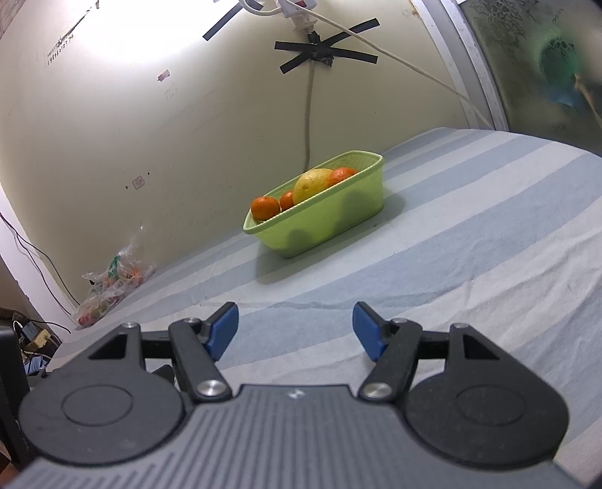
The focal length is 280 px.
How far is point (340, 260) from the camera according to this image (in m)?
0.256

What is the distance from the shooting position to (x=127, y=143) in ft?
1.793

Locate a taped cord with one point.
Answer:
[309, 98]

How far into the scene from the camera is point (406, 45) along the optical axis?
449 millimetres

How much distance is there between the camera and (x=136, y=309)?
45.5 cm

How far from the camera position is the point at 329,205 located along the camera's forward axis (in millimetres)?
277

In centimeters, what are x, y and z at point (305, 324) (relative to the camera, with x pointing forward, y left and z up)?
(20.6, -0.7, -6.1)

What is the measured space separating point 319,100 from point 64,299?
3.328 ft

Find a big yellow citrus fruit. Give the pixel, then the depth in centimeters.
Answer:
(312, 184), 30.9 centimeters

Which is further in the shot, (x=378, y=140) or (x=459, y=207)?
(x=378, y=140)

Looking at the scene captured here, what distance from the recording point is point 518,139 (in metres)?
0.260

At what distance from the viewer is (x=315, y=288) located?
0.240 metres

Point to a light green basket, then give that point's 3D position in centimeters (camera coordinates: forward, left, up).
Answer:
[339, 222], at (29.4, -4.5, 2.2)

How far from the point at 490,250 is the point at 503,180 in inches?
4.25

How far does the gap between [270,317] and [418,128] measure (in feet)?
1.678

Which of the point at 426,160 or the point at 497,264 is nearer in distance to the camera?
the point at 497,264

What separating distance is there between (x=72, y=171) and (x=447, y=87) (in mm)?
959

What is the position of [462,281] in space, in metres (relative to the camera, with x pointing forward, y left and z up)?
(0.157, -0.106, -0.024)

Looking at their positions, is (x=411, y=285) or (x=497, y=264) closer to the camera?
(x=497, y=264)

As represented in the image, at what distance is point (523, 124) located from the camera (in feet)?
1.273
